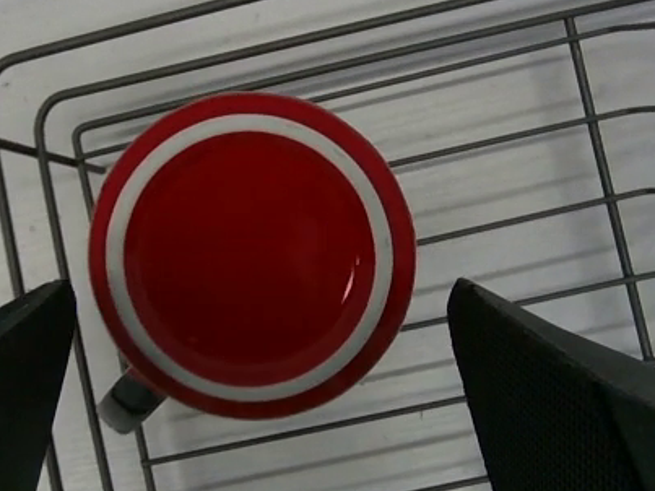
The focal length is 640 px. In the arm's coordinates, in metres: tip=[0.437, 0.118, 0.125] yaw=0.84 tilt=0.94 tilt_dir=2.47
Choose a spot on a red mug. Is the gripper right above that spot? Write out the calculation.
Red mug: at (252, 241)
Spot straight below the gripper: (259, 285)
Error right in the picture ≈ -0.002 m
Error up in the picture ≈ 0.011 m
Picture right, in the arm's axes = (cos(yaw), sin(yaw)) = (cos(0.84), sin(0.84)) = (0.667, 0.745)
Picture up, in the arm's axes = (-sin(yaw), cos(yaw)) = (-0.745, 0.667)
Move = error right * picture right + error up * picture up = -0.002 * (0.667, 0.745) + 0.011 * (-0.745, 0.667) = (-0.010, 0.006) m
New position = tip + move = (0.437, 0.118) + (-0.010, 0.006) = (0.427, 0.124) m
Distance to move = sqrt((-0.010)^2 + 0.006^2) = 0.012 m
Lined up (within 0.02 m)? 0.012 < 0.02, so yes
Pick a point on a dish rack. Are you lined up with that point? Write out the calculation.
Dish rack: at (400, 70)
Spot straight below the gripper: (259, 285)
Error right in the picture ≈ 0.048 m
Error up in the picture ≈ 0.081 m
Picture right, in the arm's axes = (cos(yaw), sin(yaw)) = (cos(0.84), sin(0.84)) = (0.667, 0.745)
Picture up, in the arm's axes = (-sin(yaw), cos(yaw)) = (-0.745, 0.667)
Move = error right * picture right + error up * picture up = 0.048 * (0.667, 0.745) + 0.081 * (-0.745, 0.667) = (-0.028, 0.090) m
New position = tip + move = (0.437, 0.118) + (-0.028, 0.090) = (0.409, 0.208) m
Distance to move = sqrt((-0.028)^2 + 0.090^2) = 0.094 m
Lined up (within 0.02 m)? 0.094 >= 0.02, so no
